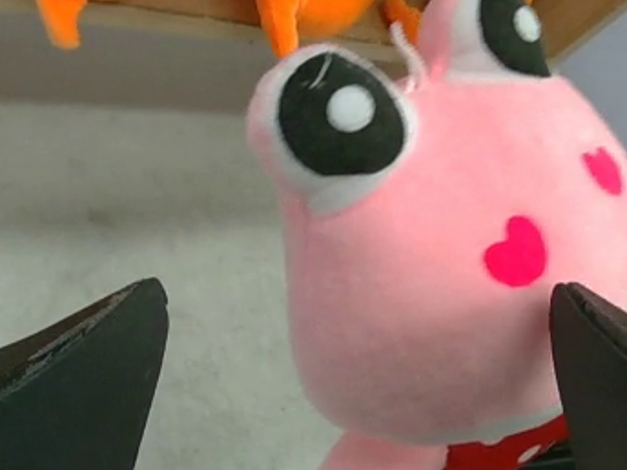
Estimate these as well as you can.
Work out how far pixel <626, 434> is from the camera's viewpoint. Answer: 100 millimetres.
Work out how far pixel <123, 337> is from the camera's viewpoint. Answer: 129 millimetres.
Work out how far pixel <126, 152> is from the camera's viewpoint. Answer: 548 millimetres.
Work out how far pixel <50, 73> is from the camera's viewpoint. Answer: 542 millimetres.
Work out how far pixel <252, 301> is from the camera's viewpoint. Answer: 546 millimetres.
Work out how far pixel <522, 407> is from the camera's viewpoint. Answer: 159 millimetres.
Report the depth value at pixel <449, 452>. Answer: 199 millimetres.
